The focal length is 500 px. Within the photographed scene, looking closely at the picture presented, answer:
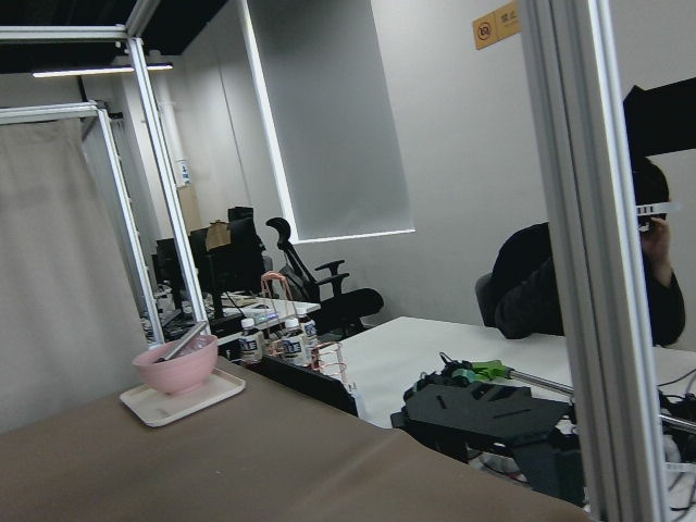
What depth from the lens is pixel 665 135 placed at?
89.1 cm

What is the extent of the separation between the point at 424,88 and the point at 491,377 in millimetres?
2422

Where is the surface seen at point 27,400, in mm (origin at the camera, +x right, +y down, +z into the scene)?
(-1097, 483, 1710)

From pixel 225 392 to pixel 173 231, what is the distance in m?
0.51

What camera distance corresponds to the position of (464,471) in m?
0.64

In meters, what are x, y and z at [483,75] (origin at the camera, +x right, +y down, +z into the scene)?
(0.738, -1.012, 2.767)

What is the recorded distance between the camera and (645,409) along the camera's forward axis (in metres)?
0.42

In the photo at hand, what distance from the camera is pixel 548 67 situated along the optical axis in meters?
0.41

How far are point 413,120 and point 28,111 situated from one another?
219.1cm

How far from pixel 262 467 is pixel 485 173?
2459mm

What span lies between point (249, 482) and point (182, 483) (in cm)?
11.9

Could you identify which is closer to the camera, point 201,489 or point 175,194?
point 201,489

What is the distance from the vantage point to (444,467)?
2.165 feet

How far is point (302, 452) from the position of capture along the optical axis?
2.577 ft

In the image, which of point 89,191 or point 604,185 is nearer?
point 604,185

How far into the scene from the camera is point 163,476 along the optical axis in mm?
803

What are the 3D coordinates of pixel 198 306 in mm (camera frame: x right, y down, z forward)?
(-424, 132, 1415)

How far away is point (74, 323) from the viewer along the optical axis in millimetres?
1800

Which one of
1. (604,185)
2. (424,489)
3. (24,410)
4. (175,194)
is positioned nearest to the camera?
(604,185)

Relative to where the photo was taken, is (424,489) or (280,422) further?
(280,422)

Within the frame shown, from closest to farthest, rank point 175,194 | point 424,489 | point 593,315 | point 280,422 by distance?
1. point 593,315
2. point 424,489
3. point 280,422
4. point 175,194

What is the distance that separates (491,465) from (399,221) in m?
2.89

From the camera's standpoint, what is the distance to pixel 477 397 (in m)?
0.81
